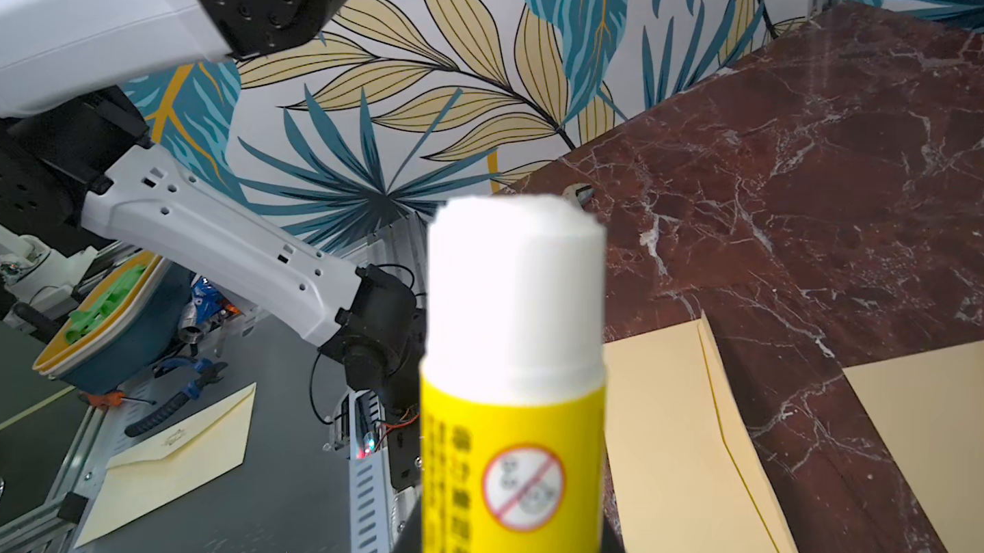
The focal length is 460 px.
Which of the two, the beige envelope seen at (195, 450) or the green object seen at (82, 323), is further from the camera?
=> The green object
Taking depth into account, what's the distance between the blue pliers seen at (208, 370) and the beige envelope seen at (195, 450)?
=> ~115 mm
